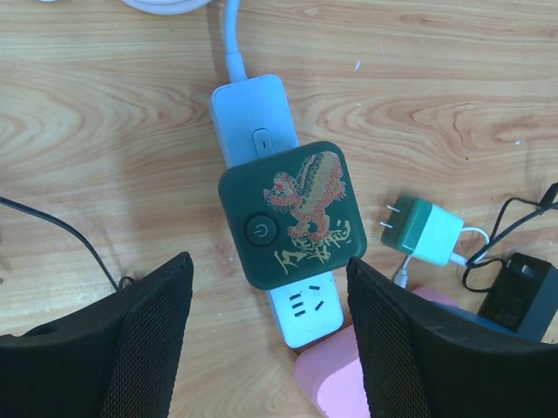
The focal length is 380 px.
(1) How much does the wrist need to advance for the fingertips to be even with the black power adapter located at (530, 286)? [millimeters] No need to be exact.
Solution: Moving straight along its axis, the tool tip reaches the level of the black power adapter located at (530, 286) after 71 millimeters.
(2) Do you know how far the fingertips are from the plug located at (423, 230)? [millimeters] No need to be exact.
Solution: Measured from the fingertips, the plug located at (423, 230) is 162 millimeters away.
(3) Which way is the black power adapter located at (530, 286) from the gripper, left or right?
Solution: The side of the gripper that the black power adapter located at (530, 286) is on is the right.
